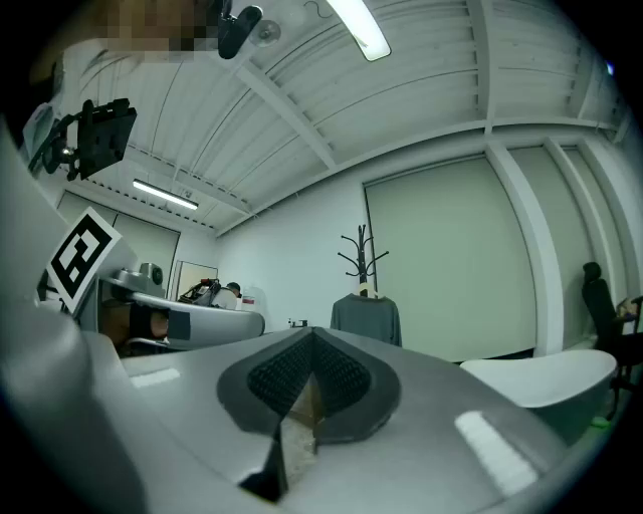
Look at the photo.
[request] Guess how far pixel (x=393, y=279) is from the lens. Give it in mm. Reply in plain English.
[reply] The estimated depth of pixel (x=393, y=279) from the camera is 1447 millimetres.
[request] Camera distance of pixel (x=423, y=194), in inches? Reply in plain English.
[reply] Pixel (x=423, y=194) is at a depth of 57.2 inches.
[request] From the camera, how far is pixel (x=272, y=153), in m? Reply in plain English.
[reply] The estimated depth of pixel (x=272, y=153) from the camera is 1.780 metres.
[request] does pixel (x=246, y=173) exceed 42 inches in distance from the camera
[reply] Yep
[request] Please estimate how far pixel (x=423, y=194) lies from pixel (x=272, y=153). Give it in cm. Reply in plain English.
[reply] Pixel (x=272, y=153) lies at a distance from pixel (x=423, y=194) of about 195.8 centimetres.
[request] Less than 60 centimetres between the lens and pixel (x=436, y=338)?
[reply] Nope
